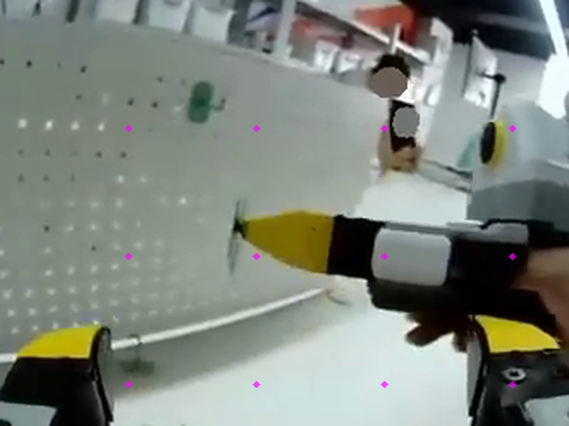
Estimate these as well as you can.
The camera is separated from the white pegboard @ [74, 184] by 1.0 ft.
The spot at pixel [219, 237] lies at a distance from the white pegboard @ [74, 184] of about 0.6 ft.
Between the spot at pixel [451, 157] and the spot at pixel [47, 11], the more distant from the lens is the spot at pixel [451, 157].
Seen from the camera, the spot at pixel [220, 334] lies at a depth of 1.7 ft.
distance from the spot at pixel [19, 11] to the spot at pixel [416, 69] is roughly 14.7 ft
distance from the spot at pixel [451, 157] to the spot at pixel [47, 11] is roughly 16.9 ft
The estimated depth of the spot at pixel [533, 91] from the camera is 14.3 ft.
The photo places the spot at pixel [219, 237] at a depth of 1.5 ft.
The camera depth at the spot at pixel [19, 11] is 5.7 ft.
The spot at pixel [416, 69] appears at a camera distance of 14.2 ft.
